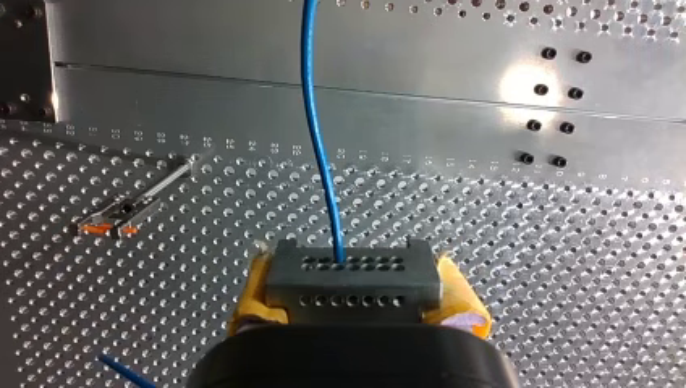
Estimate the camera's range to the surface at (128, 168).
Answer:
0.443 m
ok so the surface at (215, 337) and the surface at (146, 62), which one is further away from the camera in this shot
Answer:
the surface at (215, 337)
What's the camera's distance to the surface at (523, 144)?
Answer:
0.438 m
